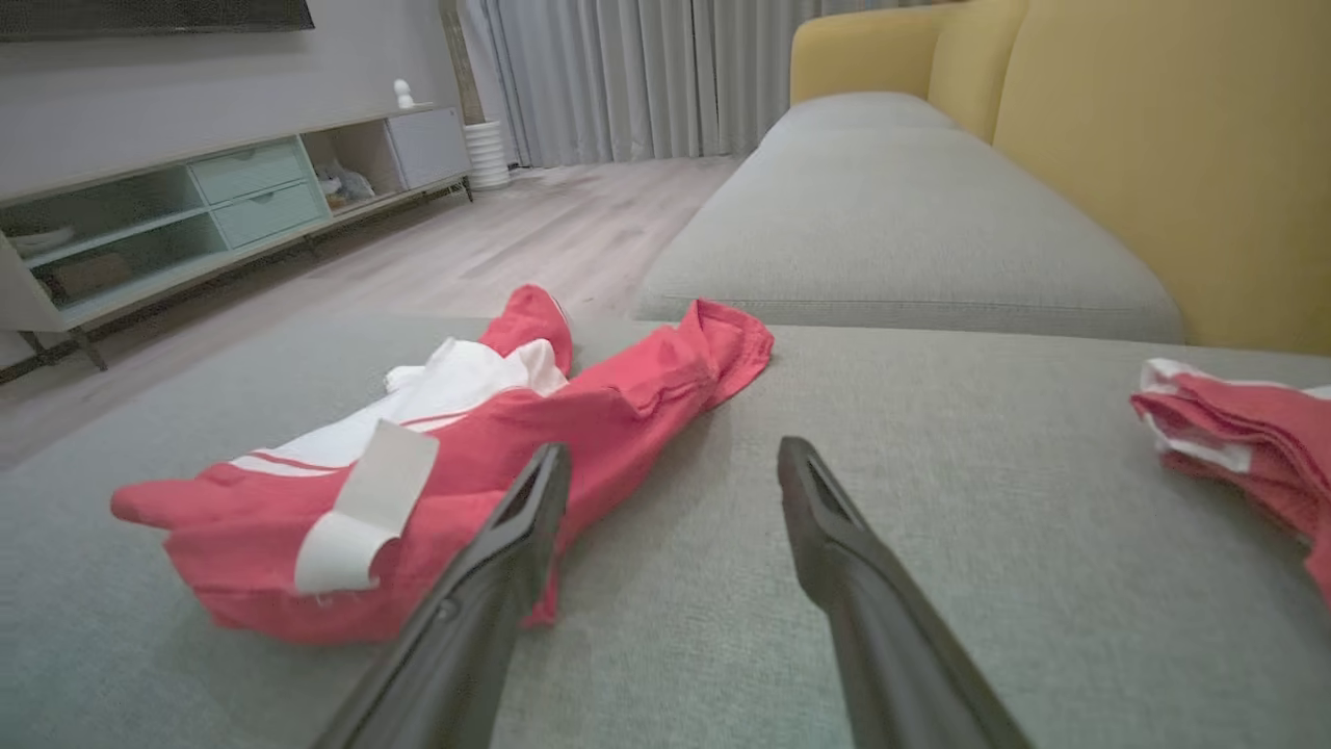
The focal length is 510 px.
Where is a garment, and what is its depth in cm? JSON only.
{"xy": [237, 513], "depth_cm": 18.5}
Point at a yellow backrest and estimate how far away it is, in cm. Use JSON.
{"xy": [1167, 102], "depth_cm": 54.2}
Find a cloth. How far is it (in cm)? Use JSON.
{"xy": [1241, 430], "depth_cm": 17.4}
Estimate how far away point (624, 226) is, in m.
2.103
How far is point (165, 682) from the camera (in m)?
0.186
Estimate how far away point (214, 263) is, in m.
1.676
